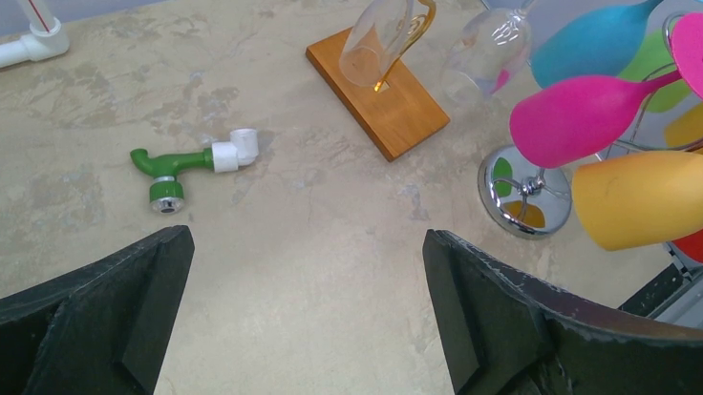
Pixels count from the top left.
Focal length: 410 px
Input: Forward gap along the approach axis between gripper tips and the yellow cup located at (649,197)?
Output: about 13.2 centimeters
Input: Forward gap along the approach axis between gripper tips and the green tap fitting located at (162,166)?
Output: about 24.7 centimeters
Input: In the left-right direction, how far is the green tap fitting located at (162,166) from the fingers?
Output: left by 18.8 centimeters
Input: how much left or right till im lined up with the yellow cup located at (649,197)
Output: right by 28.3 centimeters
